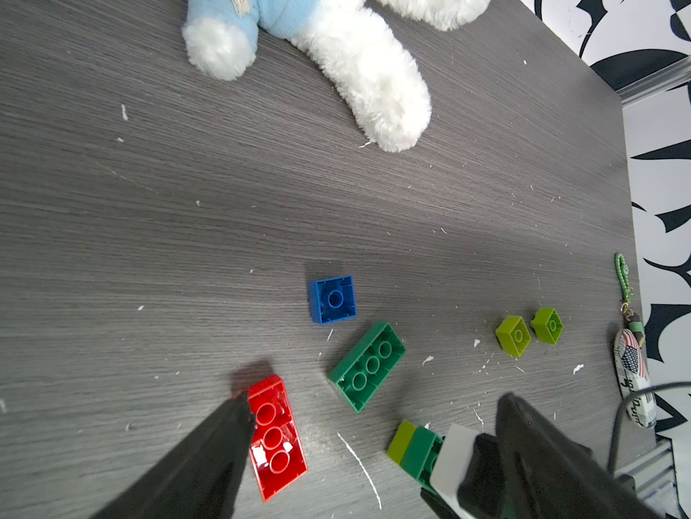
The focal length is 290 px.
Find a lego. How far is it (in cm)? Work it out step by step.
Location: (356, 377)
Opposite edges: (352, 349), (384, 378)
Span in pixels = sqrt((384 - 352)^2 + (378 - 349)^2) = 43 px
Actual span: about 3.7 cm
Distance from the camera = focal length * actual span / span in pixels = 290 * 3.7 / 43 = 25.0 cm
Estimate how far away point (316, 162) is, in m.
0.255
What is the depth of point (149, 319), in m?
0.183
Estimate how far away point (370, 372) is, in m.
0.236
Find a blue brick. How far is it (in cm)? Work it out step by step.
Location: (330, 294)
Opposite edges: (310, 303), (354, 297)
Span in pixels = sqrt((354 - 310)^2 + (303 - 297)^2) = 44 px
Actual span: about 3.6 cm
Distance from the camera = focal length * actual span / span in pixels = 290 * 3.6 / 44 = 23.7 cm
